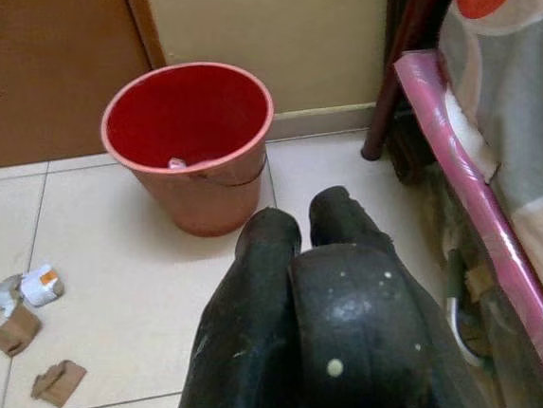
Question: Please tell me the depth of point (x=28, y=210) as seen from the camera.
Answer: Maybe 88.7 cm.

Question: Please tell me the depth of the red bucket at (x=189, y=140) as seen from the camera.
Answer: Maybe 85.4 cm.

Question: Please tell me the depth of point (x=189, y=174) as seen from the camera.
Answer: Maybe 61.7 cm.

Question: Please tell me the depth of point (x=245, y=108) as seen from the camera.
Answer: Maybe 74.9 cm.

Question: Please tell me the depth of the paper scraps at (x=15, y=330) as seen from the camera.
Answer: Maybe 73.1 cm.

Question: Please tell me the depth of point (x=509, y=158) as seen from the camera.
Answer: Maybe 45.2 cm.

